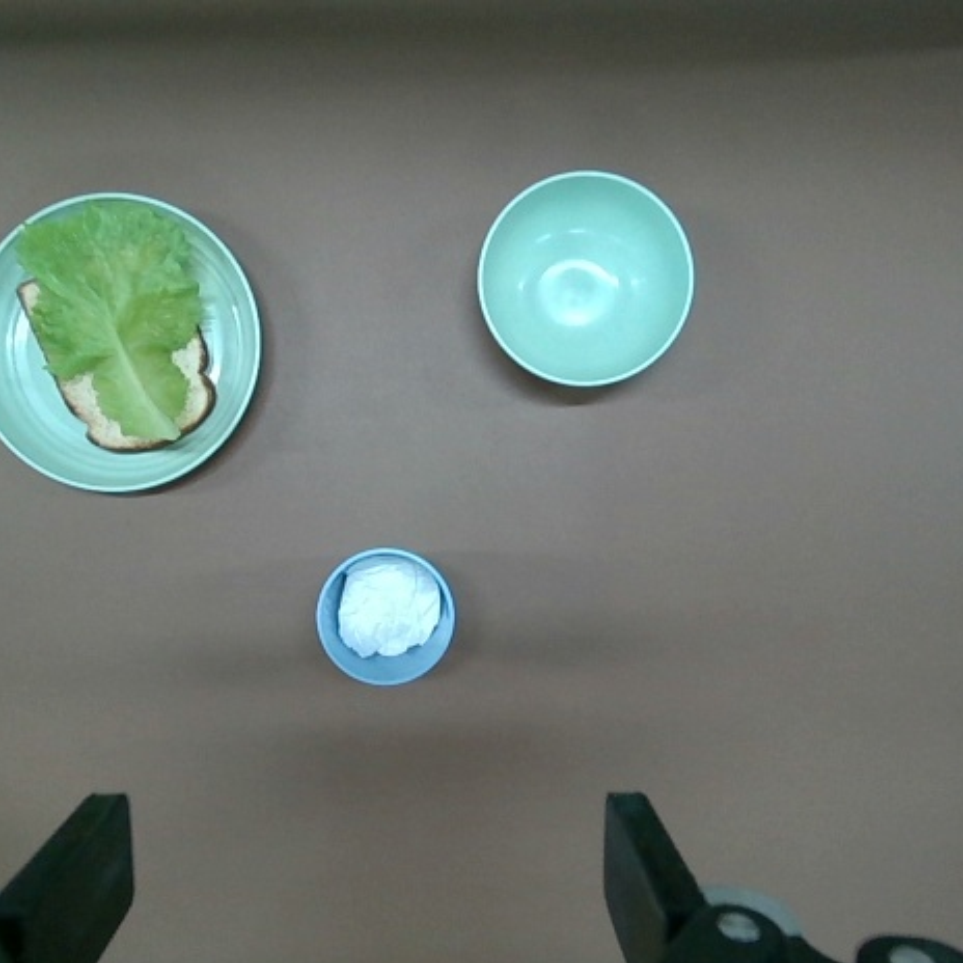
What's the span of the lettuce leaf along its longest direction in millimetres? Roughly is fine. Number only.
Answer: 163
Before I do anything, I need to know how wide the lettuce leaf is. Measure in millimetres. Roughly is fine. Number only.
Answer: 113
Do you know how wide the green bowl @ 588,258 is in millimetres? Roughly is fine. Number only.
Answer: 135
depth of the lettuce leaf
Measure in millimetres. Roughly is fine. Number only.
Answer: 526
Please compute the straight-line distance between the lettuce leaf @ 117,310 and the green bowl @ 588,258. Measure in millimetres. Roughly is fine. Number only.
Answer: 314
